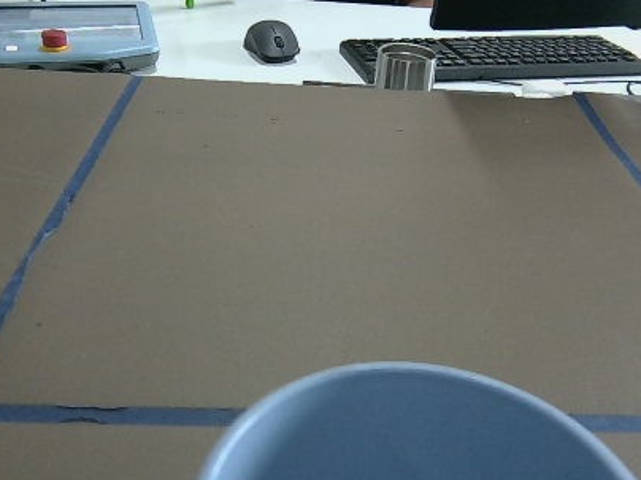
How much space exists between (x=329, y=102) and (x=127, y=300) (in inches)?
12.10

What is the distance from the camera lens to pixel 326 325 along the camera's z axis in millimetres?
374

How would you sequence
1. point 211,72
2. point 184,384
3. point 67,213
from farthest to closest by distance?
point 211,72
point 67,213
point 184,384

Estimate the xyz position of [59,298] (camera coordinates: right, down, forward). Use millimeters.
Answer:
(-133, 30, 379)

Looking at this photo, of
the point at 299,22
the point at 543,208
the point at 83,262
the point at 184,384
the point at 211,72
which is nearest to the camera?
the point at 184,384

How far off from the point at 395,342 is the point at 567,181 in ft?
0.78

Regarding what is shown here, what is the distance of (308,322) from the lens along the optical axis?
14.75 inches

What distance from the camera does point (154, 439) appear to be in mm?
305

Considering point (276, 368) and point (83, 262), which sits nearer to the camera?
point (276, 368)

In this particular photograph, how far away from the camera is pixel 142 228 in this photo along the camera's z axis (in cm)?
44.1

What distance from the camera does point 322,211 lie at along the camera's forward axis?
0.47m

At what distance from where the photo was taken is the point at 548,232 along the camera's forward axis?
0.47 m

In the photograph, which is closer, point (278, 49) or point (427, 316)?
point (427, 316)

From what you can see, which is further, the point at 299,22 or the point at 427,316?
the point at 299,22

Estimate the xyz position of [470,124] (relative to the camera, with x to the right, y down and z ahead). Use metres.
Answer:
(0.126, -0.097, 0.608)

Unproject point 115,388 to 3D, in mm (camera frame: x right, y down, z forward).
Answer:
(-90, 65, 328)

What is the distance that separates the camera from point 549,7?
2.400 ft

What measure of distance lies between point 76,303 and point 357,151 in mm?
250

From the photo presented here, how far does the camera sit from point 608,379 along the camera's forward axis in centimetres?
35.2

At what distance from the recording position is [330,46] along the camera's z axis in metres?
1.08

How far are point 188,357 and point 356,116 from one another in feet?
1.05

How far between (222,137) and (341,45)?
1.799ft

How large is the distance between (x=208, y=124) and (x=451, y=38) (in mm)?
624
